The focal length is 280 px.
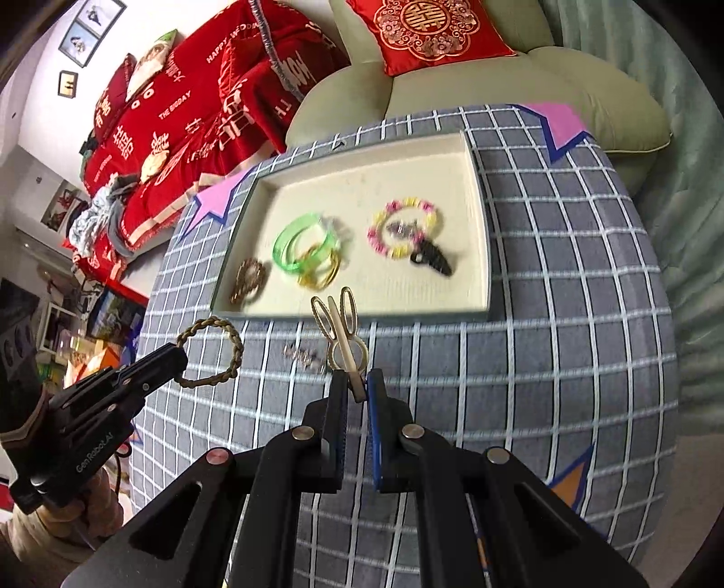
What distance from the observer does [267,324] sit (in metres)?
0.291

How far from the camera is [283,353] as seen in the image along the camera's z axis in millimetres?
270

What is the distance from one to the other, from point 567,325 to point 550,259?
0.196 feet

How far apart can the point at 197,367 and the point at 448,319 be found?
0.307 m

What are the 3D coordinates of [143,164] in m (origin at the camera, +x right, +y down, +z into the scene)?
(-1.371, -0.938, 1.227)

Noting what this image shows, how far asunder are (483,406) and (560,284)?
0.121 m

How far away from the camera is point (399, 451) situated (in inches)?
2.77

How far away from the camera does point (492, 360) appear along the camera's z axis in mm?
193

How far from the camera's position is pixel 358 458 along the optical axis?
0.676 feet

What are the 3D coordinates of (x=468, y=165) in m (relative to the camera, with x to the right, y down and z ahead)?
(0.122, -0.156, 0.255)

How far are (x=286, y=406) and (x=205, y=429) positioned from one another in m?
0.132

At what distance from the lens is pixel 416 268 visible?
240mm

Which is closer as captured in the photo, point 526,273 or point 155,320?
point 526,273

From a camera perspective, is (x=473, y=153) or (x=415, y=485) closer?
(x=415, y=485)

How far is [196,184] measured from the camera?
90.2 centimetres

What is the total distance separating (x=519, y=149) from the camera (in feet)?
0.791

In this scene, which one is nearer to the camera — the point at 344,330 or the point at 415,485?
the point at 415,485
